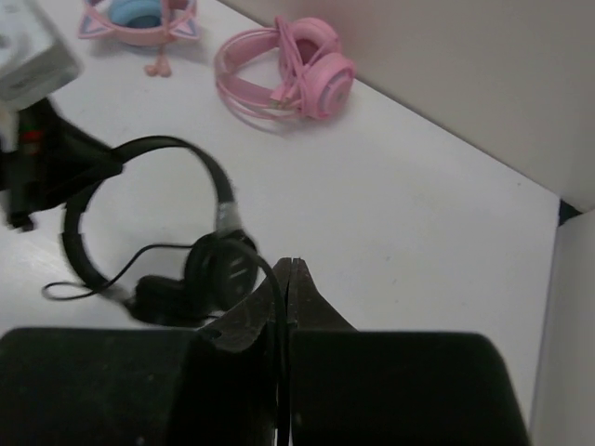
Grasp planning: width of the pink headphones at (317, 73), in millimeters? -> 152 mm
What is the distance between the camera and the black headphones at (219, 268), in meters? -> 0.299 m
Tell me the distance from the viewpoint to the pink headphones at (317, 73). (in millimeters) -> 539 mm
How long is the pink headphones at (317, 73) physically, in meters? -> 0.215 m
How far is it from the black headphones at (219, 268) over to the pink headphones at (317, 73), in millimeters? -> 363 mm
